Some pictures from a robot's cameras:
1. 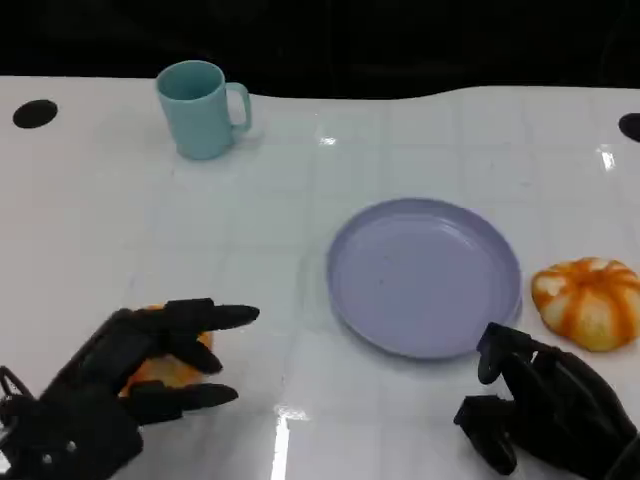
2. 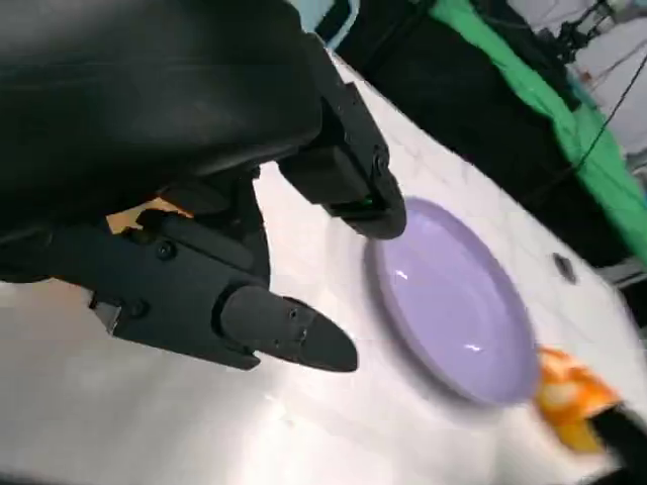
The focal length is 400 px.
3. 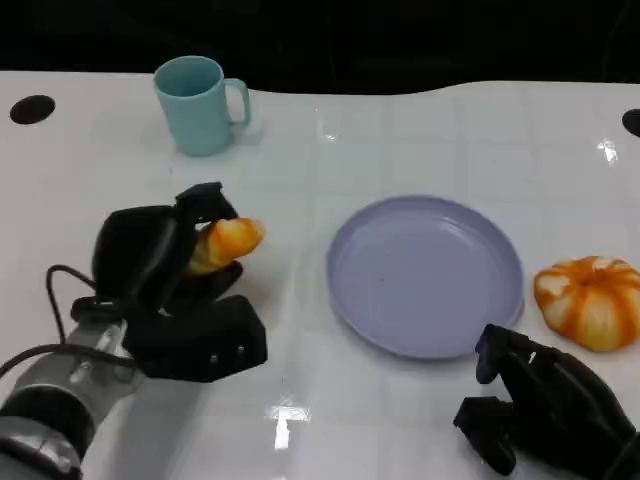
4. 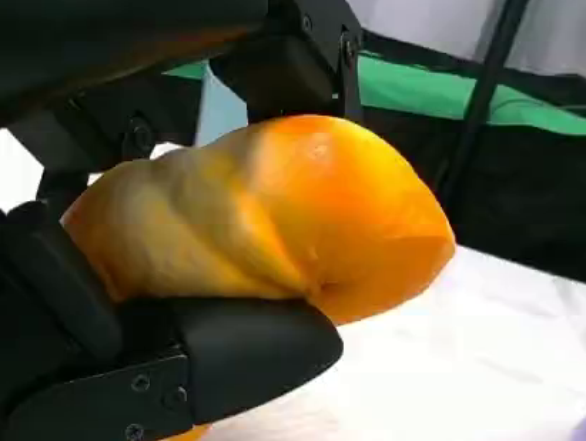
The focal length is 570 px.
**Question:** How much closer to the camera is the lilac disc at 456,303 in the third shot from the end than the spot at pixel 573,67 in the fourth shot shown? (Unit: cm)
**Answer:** 129.8

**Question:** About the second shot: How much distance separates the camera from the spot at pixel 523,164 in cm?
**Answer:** 80.8

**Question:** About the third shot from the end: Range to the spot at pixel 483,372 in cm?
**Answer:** 33.0

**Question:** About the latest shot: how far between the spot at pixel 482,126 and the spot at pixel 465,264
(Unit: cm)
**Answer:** 30.9

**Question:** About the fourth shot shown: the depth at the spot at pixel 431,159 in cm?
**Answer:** 68.9

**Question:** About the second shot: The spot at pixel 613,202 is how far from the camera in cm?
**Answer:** 81.2

